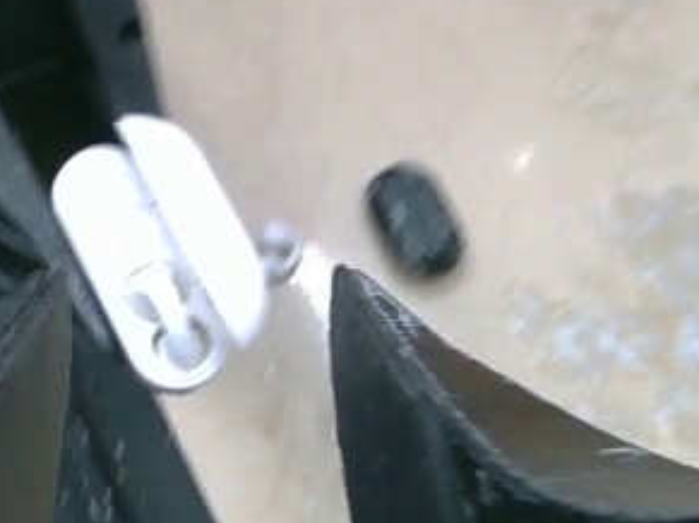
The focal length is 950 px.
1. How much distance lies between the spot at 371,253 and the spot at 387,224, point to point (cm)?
roughly 2.3 cm
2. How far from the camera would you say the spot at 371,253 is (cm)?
roughly 51.4 cm
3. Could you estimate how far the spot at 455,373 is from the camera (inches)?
roughly 4.0 in
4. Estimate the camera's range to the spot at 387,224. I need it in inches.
roughly 19.6 in
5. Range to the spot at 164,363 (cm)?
roughly 22.7 cm
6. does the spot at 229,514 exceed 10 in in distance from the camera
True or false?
true
